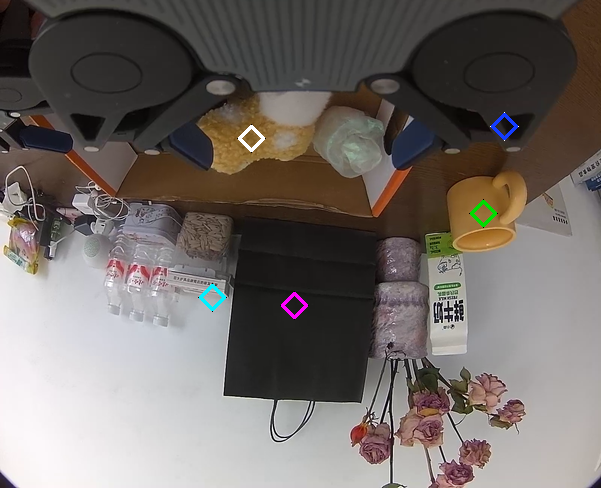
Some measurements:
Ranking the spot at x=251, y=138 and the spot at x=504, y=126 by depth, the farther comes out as the spot at x=251, y=138.
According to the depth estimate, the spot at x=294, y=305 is 0.478 m from the camera.
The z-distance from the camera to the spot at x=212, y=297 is 0.573 m.
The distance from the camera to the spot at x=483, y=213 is 0.293 m.
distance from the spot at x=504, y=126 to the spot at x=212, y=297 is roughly 0.592 m
